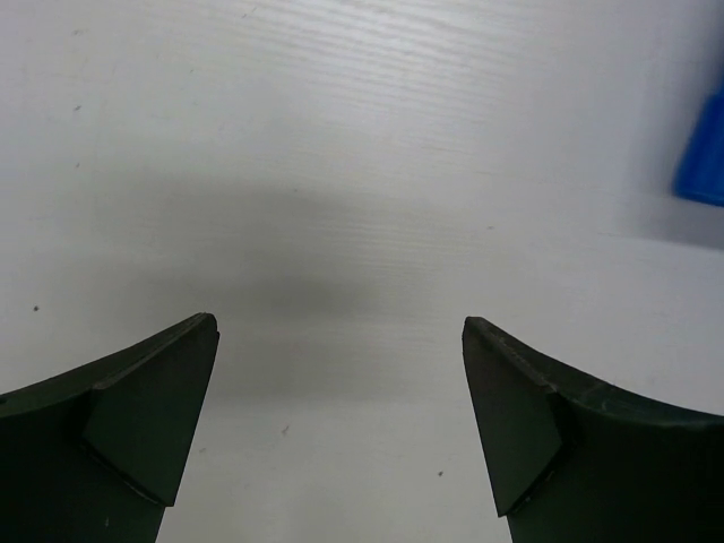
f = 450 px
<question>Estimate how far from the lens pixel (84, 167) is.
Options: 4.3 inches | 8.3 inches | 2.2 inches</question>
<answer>8.3 inches</answer>
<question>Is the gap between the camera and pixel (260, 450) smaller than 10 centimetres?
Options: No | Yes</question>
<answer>No</answer>
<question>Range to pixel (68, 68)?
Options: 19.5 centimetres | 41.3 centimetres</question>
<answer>19.5 centimetres</answer>
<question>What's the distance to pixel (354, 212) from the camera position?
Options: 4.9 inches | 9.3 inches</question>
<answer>9.3 inches</answer>
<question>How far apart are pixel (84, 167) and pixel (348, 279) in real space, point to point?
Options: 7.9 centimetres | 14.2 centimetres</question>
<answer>14.2 centimetres</answer>
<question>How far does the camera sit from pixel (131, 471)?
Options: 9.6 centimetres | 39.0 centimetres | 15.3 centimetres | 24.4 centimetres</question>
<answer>9.6 centimetres</answer>
